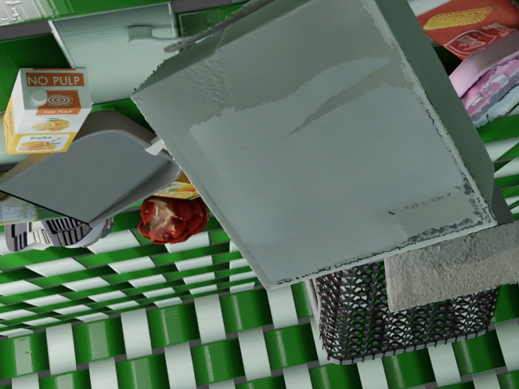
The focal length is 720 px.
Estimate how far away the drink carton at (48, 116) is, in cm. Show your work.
Edges: (5, 110), (91, 110)
True size ≈ 8.1 cm
Apparent size = 91 − 5 = 86 px
Depth = focal length × true size / apparent size = 720 × 8.1 / 86 = 67.8 cm
